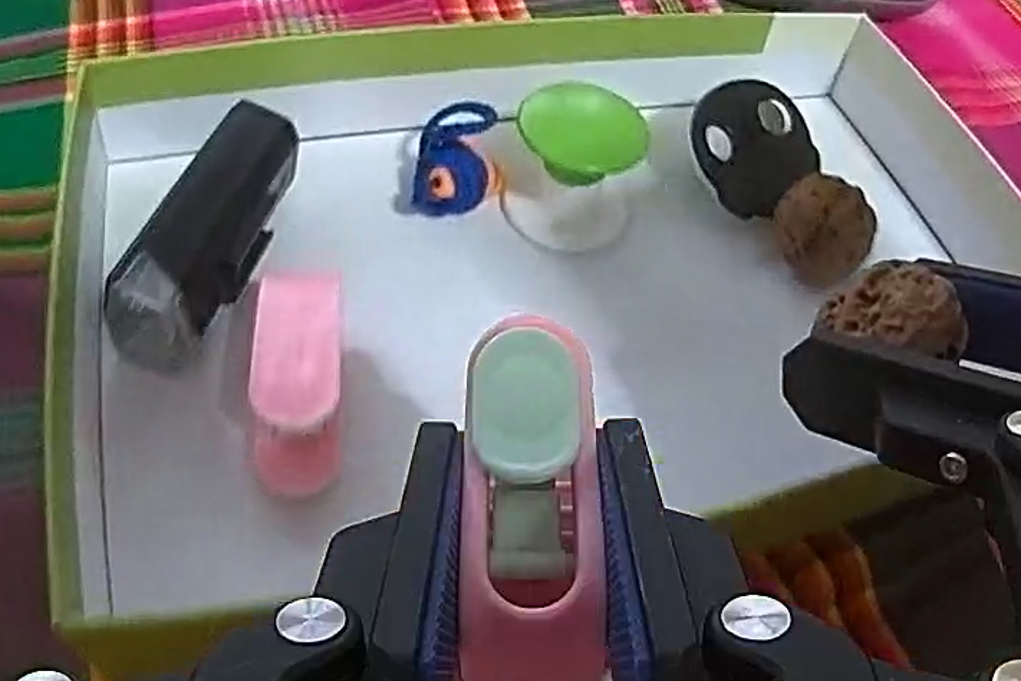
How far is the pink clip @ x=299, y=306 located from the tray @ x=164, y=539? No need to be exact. Approx. 5 cm.
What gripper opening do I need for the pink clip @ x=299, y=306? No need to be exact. Approx. 2 cm.
